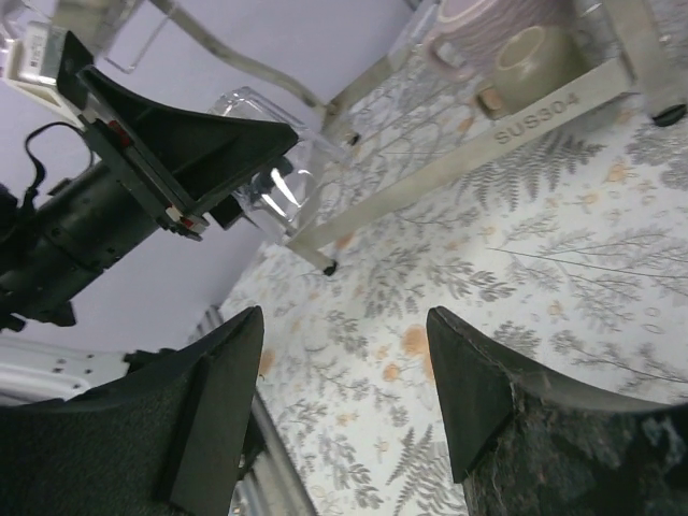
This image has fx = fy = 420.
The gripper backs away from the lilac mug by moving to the left.
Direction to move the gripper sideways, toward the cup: right.
